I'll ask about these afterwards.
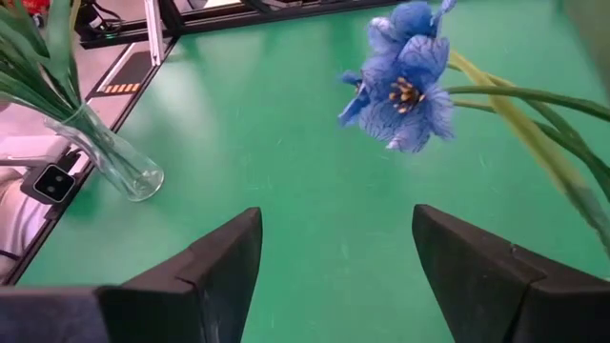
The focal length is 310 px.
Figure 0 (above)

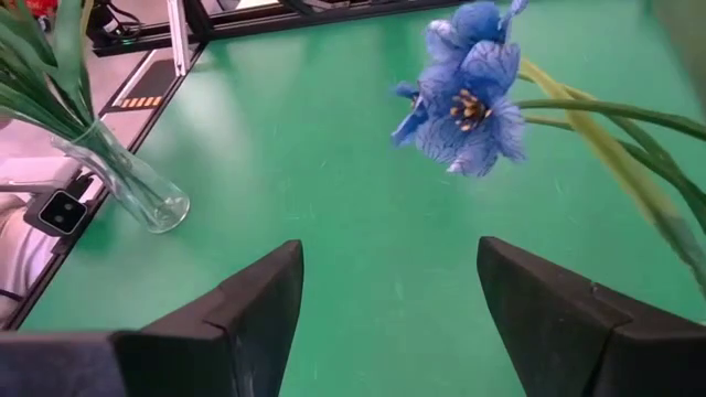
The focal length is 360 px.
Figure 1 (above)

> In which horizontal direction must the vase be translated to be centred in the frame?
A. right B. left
A.
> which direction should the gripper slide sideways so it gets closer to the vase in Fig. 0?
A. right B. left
B.
